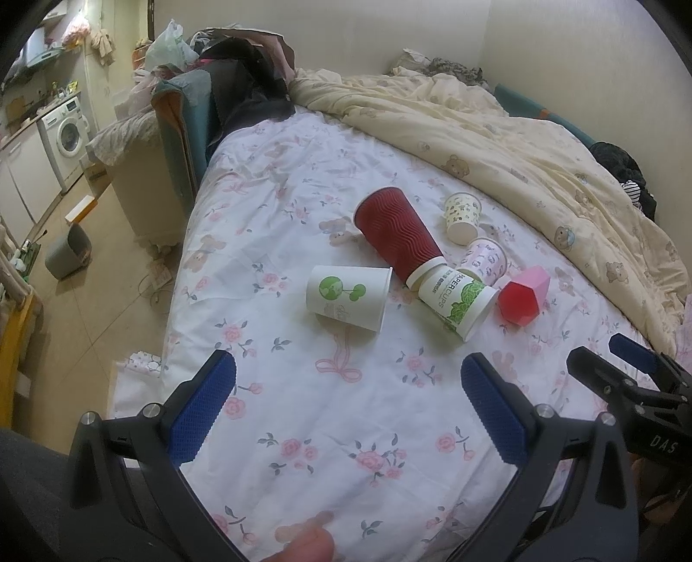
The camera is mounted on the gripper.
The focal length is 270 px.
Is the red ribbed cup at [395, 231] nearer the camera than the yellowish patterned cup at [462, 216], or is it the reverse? The red ribbed cup
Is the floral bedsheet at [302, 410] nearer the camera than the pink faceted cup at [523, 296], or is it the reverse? The floral bedsheet
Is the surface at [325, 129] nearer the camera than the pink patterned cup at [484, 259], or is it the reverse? The pink patterned cup at [484, 259]
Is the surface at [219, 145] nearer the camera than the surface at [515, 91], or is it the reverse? The surface at [219, 145]
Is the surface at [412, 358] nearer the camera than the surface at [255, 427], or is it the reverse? The surface at [255, 427]
